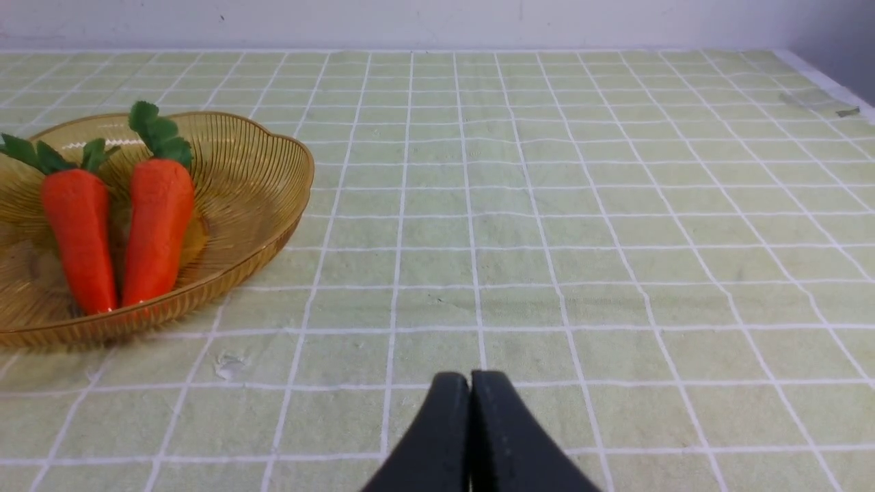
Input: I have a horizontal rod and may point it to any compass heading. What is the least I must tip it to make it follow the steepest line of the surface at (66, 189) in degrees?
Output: ~13 deg.
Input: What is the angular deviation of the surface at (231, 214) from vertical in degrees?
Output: ~89 deg.
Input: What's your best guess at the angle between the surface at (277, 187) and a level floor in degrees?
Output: ~45 deg.
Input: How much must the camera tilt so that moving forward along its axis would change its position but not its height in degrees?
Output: ~34 deg.
